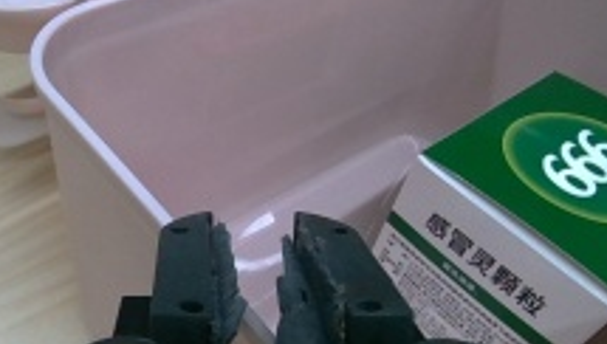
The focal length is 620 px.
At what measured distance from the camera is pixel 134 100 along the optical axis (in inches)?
7.22

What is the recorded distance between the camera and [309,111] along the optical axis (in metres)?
0.259

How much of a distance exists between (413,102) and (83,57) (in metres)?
0.188

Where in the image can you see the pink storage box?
(86,111)

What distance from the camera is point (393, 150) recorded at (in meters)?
0.319

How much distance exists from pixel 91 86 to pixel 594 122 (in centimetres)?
18.2

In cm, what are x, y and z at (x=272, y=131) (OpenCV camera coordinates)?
(-1.3, -1.6, 24.7)

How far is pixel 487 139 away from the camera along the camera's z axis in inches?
9.06

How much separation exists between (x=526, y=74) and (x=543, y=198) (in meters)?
0.094

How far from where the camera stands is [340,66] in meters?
0.256

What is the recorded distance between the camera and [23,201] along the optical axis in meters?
0.266

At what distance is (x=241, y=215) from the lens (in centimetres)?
26.5

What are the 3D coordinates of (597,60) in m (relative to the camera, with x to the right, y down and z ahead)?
(0.114, -0.043, 0.270)

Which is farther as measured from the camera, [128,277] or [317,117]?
[317,117]

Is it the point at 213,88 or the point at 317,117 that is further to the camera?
the point at 317,117

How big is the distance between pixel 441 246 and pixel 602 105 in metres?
0.085

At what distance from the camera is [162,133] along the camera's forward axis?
0.200m

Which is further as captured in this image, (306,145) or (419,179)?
(306,145)
